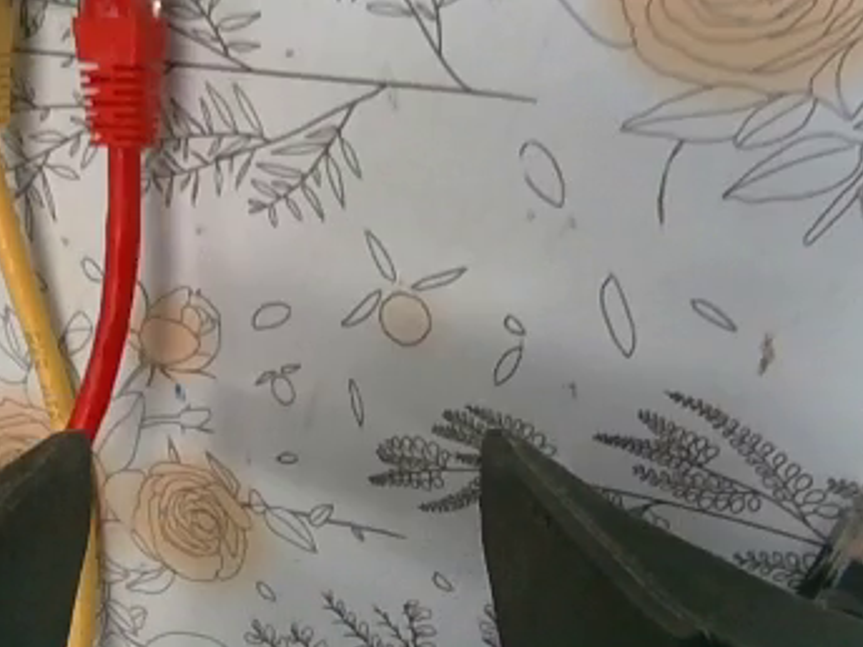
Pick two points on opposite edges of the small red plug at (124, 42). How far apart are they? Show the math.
Real span ≈ 1.4 cm
Edges: (76, 42), (164, 42)
Apparent span = 164 − 76 = 88 px
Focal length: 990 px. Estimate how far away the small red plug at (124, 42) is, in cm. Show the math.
Distance = focal length × real span ÷ apparent span = 990 × 1.4 ÷ 88 = 15.8 cm
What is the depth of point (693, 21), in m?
0.14
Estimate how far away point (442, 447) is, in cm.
17.0
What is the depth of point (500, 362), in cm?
16.1
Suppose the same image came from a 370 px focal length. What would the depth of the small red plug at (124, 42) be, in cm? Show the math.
Distance = focal length × real span ÷ apparent span = 370 × 1.4 ÷ 88 = 5.9 cm
